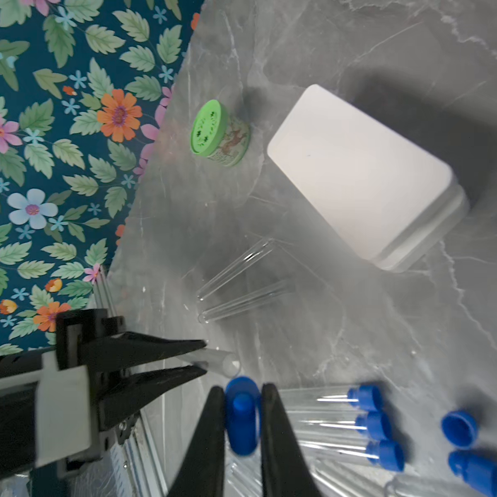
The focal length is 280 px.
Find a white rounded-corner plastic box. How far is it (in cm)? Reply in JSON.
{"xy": [381, 189], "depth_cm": 17.1}
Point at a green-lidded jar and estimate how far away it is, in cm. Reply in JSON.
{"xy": [220, 131], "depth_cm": 33.5}
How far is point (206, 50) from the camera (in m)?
0.519
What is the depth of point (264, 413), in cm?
8.5
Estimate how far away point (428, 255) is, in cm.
19.1
